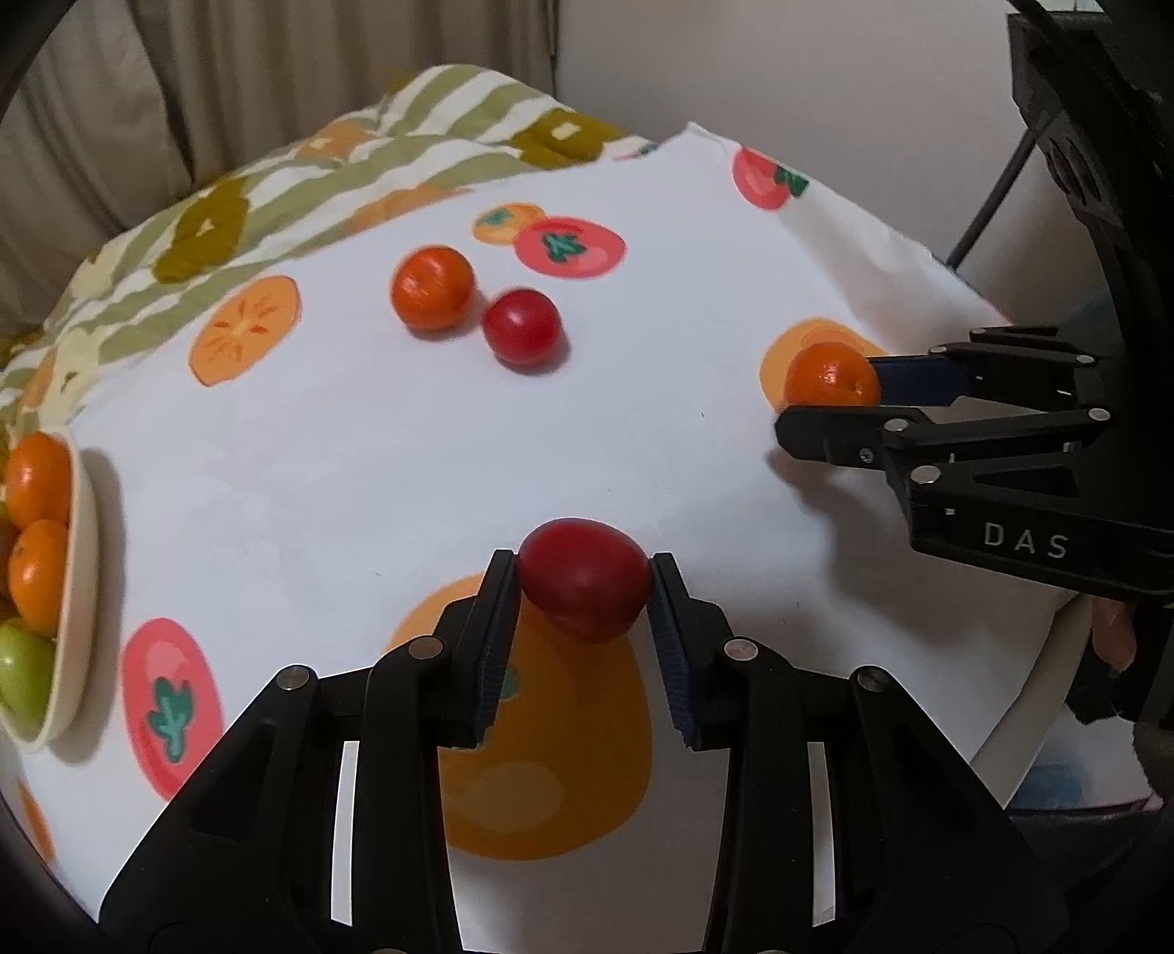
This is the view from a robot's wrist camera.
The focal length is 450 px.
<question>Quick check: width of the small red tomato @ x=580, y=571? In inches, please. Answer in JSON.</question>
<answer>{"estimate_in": 1.4}</answer>
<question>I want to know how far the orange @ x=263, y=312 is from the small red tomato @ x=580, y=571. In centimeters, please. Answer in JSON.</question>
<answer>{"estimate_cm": 23.8}</answer>
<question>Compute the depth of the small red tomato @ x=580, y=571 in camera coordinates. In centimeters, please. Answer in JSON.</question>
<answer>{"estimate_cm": 10.6}</answer>
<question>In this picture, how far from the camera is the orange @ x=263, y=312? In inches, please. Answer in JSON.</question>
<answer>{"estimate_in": 8.2}</answer>
